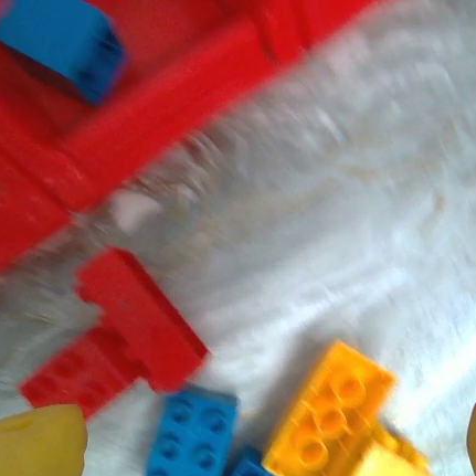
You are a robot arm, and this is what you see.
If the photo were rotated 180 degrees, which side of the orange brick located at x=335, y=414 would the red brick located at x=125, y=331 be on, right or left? right
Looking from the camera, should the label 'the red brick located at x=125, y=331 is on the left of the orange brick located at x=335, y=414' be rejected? no
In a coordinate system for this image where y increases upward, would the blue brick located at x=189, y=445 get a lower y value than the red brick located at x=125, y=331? yes
